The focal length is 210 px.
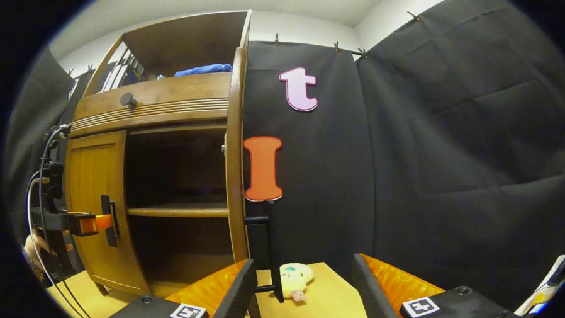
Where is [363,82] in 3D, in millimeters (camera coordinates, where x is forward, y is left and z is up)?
(1095, -491, 551)

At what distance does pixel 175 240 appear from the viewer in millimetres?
716

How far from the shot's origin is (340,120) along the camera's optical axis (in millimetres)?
1017

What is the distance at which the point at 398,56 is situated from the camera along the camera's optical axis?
0.835 m

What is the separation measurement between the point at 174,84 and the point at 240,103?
39.8cm

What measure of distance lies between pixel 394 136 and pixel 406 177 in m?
0.243

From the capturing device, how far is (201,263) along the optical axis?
64.3cm

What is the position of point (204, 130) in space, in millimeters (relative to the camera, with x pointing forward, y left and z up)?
(468, 194, 83)

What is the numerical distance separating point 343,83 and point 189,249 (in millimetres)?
1260

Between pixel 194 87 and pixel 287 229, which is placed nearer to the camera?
pixel 194 87

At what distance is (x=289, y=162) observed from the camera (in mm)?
937

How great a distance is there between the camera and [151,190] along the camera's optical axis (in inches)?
27.88

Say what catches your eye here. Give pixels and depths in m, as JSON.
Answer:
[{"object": "small yellow plush toy", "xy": [292, 276], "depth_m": 0.587}, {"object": "blue cloth", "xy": [203, 70], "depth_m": 0.499}]

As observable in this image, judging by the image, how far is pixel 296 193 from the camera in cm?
91.8

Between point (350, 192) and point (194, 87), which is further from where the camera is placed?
point (350, 192)

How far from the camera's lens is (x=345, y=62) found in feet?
3.714

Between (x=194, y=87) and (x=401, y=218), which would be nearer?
(x=194, y=87)

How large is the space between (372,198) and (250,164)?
629mm
